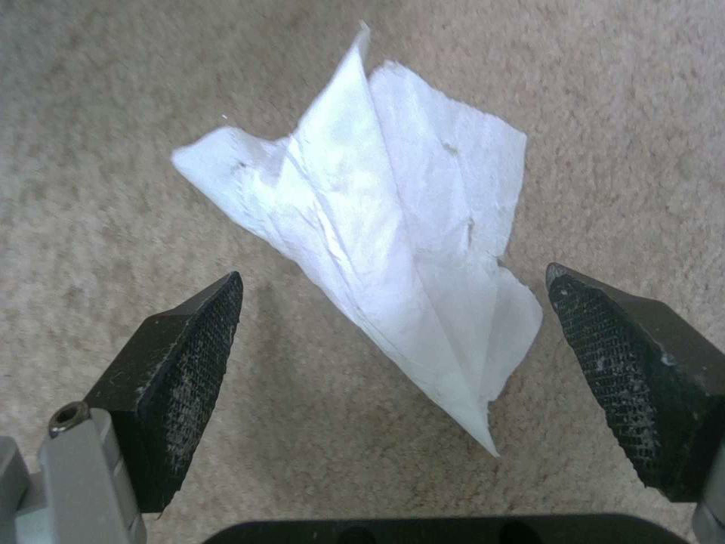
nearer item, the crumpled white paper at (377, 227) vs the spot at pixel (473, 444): The crumpled white paper at (377, 227)
